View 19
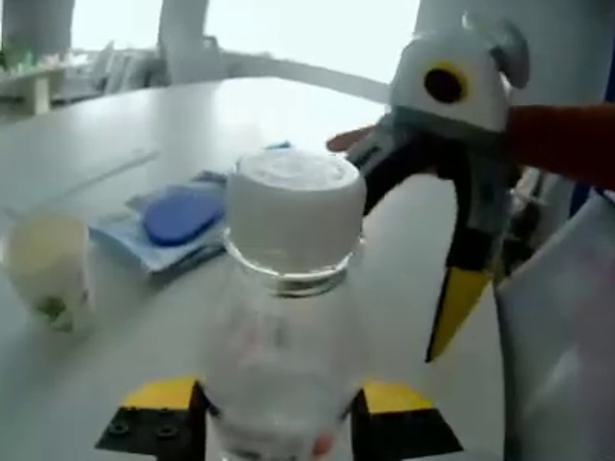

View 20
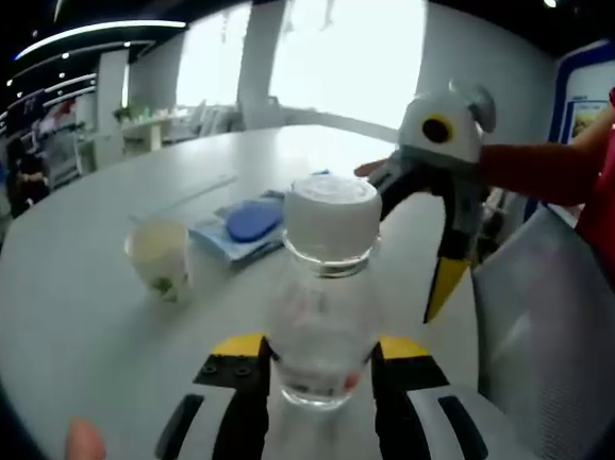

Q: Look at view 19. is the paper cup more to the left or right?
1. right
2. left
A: 2
